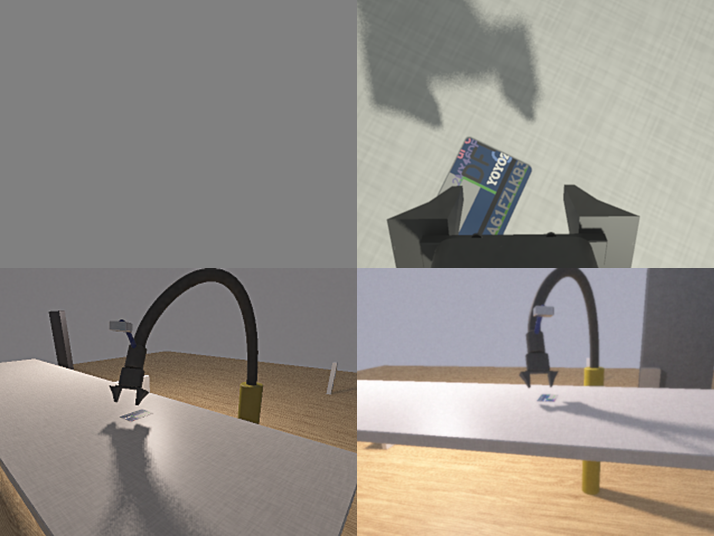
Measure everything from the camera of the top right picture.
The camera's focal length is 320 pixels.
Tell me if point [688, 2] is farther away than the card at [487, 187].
Yes.

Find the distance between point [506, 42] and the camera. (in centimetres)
24.9 cm.

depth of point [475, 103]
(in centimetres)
24.1 cm.

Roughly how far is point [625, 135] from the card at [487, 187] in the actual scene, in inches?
4.4 in.

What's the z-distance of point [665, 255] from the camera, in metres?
0.244 m.

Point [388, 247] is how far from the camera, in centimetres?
22.2 cm.

